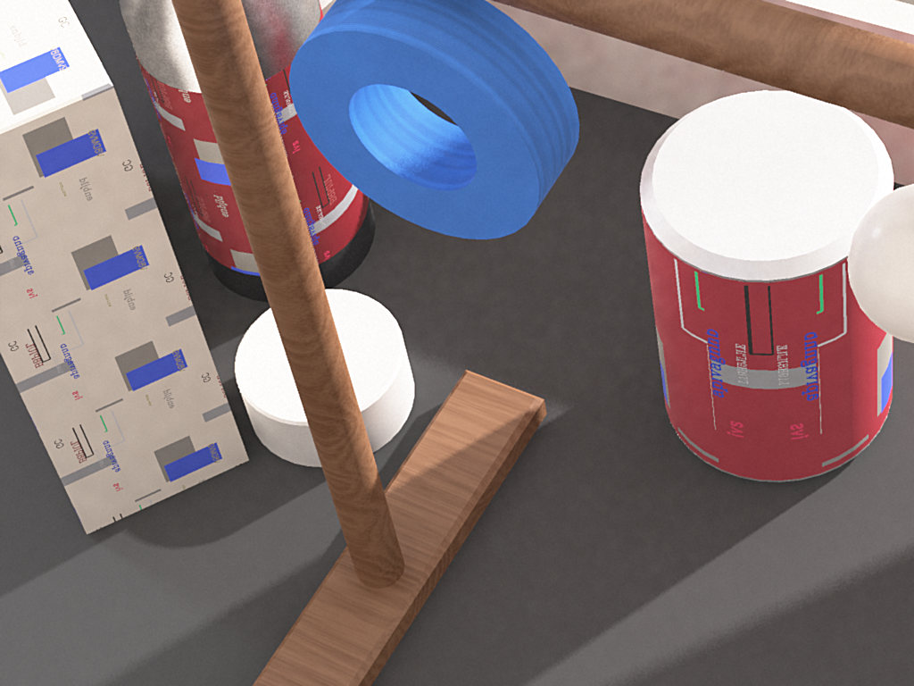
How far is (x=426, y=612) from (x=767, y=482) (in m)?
0.117

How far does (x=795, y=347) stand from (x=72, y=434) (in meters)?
0.227

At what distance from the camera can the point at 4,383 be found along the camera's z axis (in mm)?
838

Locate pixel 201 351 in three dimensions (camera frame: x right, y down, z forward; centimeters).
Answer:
(-8.0, 0.3, 75.3)

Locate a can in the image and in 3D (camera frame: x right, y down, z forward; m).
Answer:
(766, 283), at (0.088, -0.017, 0.684)

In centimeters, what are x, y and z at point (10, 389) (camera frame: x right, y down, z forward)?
(-15.6, 1.6, 83.6)

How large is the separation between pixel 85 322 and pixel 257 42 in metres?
0.104

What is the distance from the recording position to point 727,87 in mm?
842

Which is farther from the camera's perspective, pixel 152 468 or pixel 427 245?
pixel 427 245

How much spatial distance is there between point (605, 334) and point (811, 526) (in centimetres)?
10.4

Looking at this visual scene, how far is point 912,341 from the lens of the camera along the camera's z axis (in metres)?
0.494

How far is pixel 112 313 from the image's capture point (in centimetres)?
72.4

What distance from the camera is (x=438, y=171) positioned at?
0.539 metres

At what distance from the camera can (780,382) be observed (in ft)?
2.365

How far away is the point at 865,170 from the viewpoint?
698 mm

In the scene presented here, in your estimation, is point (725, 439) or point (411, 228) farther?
point (411, 228)

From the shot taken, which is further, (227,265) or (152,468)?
(227,265)

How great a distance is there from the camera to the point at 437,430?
78.4 centimetres
